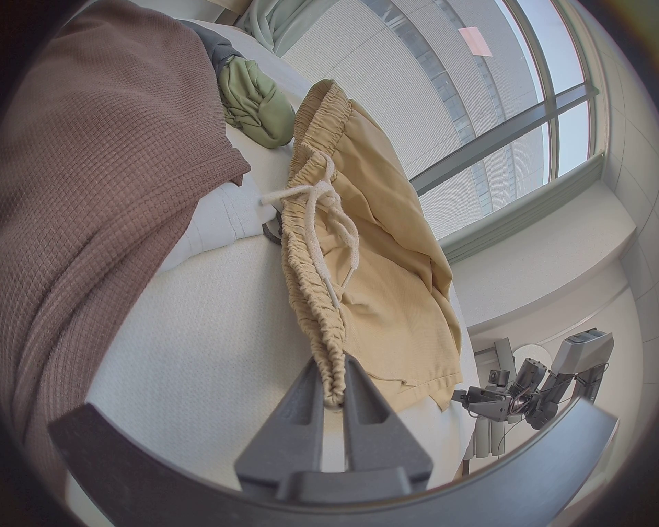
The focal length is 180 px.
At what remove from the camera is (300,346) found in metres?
0.10

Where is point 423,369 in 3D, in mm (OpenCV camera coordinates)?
(107, 118, 166)

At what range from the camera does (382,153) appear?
0.14 metres

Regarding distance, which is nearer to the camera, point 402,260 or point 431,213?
point 402,260

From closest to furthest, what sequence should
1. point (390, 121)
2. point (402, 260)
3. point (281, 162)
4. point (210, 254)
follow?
point (210, 254)
point (281, 162)
point (402, 260)
point (390, 121)

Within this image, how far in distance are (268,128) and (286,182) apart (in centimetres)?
6.5

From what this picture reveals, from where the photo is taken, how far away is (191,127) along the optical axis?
0.06m

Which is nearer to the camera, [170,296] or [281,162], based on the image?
[170,296]

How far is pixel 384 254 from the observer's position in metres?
0.20

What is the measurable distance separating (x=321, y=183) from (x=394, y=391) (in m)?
0.18

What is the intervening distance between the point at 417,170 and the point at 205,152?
1562 millimetres

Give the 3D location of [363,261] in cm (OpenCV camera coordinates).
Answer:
(3.5, -0.2, 17.3)

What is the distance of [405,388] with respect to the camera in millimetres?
138

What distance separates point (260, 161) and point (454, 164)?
152.7 centimetres

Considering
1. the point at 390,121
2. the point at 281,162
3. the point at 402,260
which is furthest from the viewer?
the point at 390,121

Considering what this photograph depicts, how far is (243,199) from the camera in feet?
0.34

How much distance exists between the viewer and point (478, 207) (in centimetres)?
135.1

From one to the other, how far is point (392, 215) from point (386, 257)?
0.06 m

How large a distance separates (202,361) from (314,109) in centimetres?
23.0

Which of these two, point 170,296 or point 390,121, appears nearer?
point 170,296

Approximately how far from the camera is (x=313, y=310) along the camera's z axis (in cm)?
8.2

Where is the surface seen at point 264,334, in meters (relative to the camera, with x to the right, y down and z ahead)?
(-0.034, 0.037, 0.087)

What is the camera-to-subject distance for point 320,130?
0.428ft
